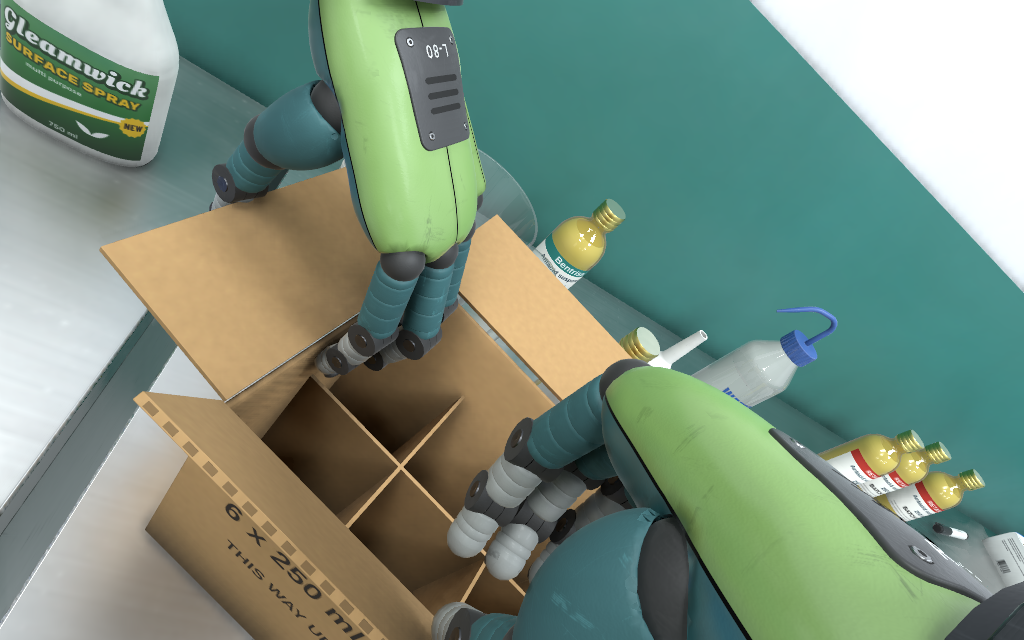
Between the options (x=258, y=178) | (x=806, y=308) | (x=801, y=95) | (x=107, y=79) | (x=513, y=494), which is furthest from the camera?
(x=806, y=308)

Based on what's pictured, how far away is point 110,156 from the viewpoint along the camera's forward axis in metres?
0.436

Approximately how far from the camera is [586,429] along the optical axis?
0.488 feet

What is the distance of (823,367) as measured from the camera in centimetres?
86.6

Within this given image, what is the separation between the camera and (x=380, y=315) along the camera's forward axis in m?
0.220

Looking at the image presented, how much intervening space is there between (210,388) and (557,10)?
445mm

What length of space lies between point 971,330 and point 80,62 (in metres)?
1.074

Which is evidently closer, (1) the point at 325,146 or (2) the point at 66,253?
(1) the point at 325,146

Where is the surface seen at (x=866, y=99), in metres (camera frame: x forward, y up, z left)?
(0.560, 0.229, -0.369)

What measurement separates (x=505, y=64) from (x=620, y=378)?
1.640 ft

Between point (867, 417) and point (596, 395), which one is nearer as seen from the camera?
point (596, 395)

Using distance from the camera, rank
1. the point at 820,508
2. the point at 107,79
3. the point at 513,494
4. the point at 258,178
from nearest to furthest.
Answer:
the point at 820,508 → the point at 513,494 → the point at 258,178 → the point at 107,79

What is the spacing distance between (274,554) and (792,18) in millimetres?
602

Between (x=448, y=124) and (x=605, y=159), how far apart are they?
0.454 m

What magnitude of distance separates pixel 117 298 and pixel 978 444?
1.327 meters

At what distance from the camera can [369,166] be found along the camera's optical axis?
0.613 ft

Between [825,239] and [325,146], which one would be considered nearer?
[325,146]

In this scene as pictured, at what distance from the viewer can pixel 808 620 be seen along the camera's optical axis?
67mm

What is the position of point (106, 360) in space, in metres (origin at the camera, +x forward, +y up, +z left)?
(0.365, -0.027, 0.275)

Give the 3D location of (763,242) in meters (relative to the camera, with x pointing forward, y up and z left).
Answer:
(0.693, 0.100, -0.324)

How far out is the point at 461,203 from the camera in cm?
21.5

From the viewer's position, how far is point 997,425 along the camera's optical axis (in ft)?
3.127

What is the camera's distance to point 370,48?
17.6 centimetres
